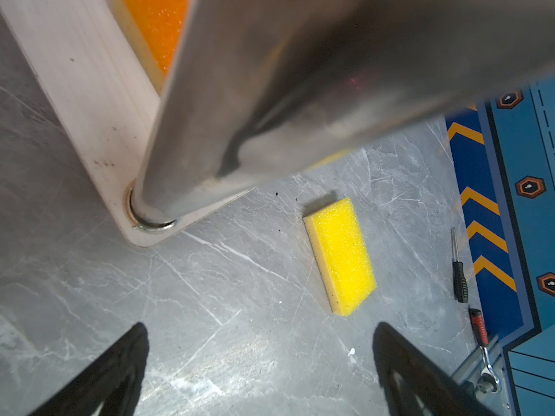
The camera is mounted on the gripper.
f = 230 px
* **the point at x=71, y=193 distance from viewpoint (cm):** 15.4
* **the point at x=412, y=368 depth (cm):** 7.8
* **depth at the floor at x=189, y=306 (cm):** 19.2
* **the loose sponge at x=341, y=255 observed depth (cm):** 28.7
* **range to the point at x=450, y=183 (cm):** 58.1
* **the point at x=256, y=231 → the floor at x=189, y=306 length (cm):** 9.0
* **the point at x=6, y=251 z distance from camera (cm):** 13.1
